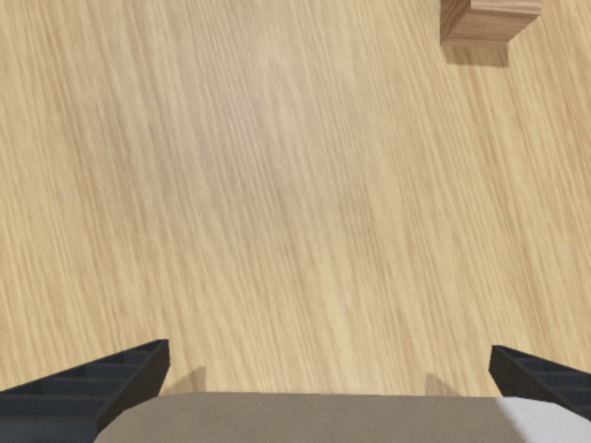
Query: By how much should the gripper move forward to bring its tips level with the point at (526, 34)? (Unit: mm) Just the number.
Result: 117
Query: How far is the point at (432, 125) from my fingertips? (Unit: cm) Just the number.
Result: 13.1
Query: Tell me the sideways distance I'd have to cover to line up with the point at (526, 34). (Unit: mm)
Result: right 106
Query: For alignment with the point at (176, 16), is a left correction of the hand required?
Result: yes
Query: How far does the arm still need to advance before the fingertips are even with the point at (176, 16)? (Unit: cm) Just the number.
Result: 10.4
